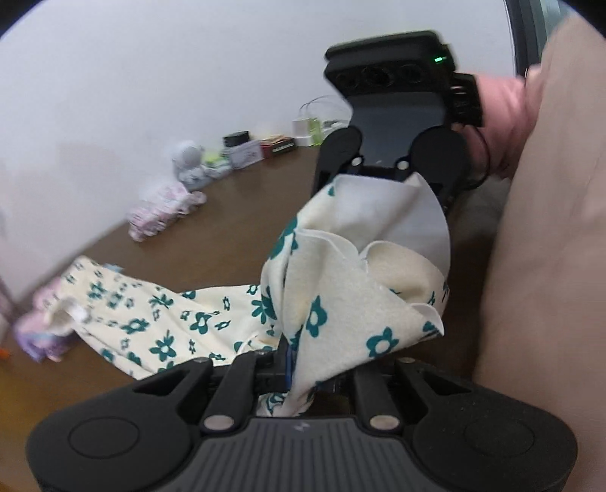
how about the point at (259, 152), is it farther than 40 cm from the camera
Yep
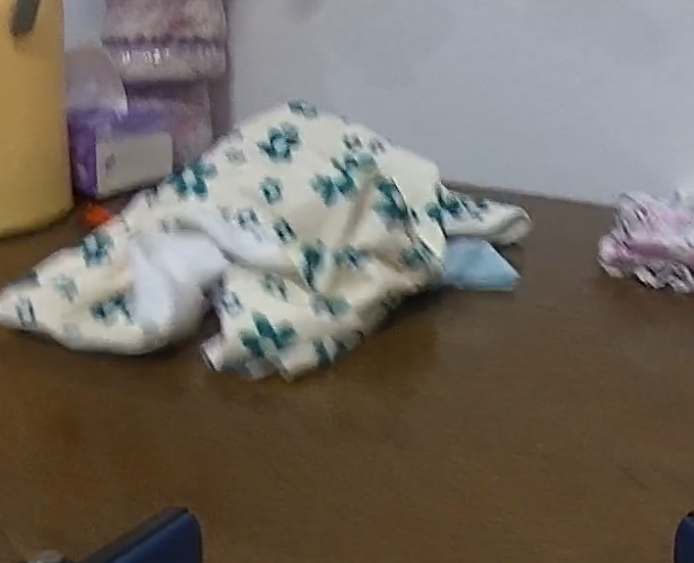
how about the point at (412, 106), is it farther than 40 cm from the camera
Yep
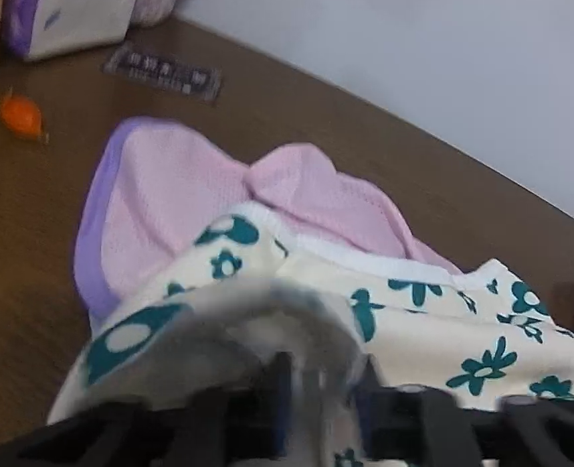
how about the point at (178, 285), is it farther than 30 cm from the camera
Nope
